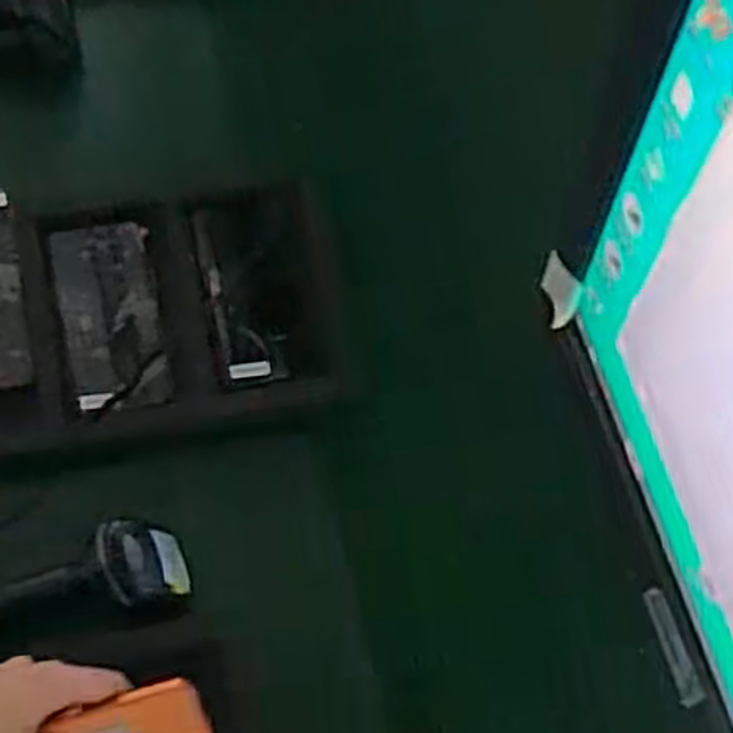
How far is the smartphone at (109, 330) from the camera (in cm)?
84.6
